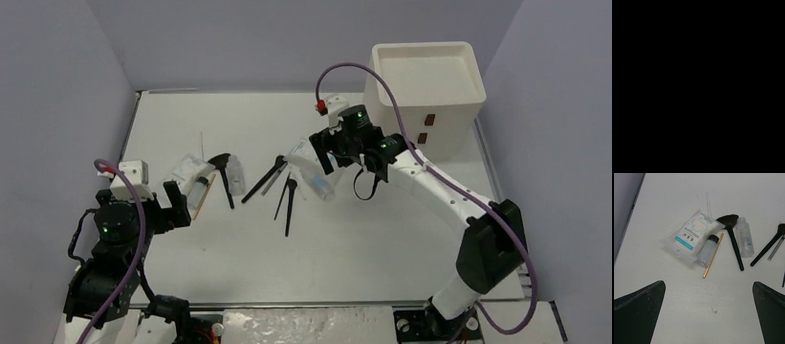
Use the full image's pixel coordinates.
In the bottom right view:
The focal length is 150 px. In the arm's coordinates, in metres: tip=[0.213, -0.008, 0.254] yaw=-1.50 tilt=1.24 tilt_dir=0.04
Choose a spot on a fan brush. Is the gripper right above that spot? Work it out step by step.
Fan brush: pixel (733, 241)
Where the gripper would land: (704, 307)
Gap right in the picture: about 0.078 m
Gap up in the picture: about 0.185 m
Picture right, in the arm's axes = (cos(yaw), sin(yaw)) = (cos(-1.50), sin(-1.50)) = (0.071, -0.997)
Picture up, in the arm's axes = (-sin(yaw), cos(yaw)) = (0.997, 0.071)
Move = gap right * picture right + gap up * picture up = 0.078 * (0.071, -0.997) + 0.185 * (0.997, 0.071) = (0.190, -0.065) m
New position = tip + move = (0.213, -0.008) + (0.190, -0.065) = (0.403, -0.073) m
Length of the move = sqrt(0.190^2 + (-0.065)^2) = 0.201 m
Lined up (within 0.02 m)? 0.201 >= 0.02, so no
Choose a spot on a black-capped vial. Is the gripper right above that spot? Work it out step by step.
Black-capped vial: pixel (707, 251)
Where the gripper would land: (704, 307)
Gap right in the picture: about 0.004 m
Gap up in the picture: about 0.142 m
Picture right, in the arm's axes = (cos(yaw), sin(yaw)) = (cos(-1.50), sin(-1.50)) = (0.071, -0.997)
Picture up, in the arm's axes = (-sin(yaw), cos(yaw)) = (0.997, 0.071)
Move = gap right * picture right + gap up * picture up = 0.004 * (0.071, -0.997) + 0.142 * (0.997, 0.071) = (0.142, 0.006) m
New position = tip + move = (0.213, -0.008) + (0.142, 0.006) = (0.355, -0.002) m
Length of the move = sqrt(0.142^2 + 0.006^2) = 0.142 m
Lined up (within 0.02 m)? 0.142 >= 0.02, so no
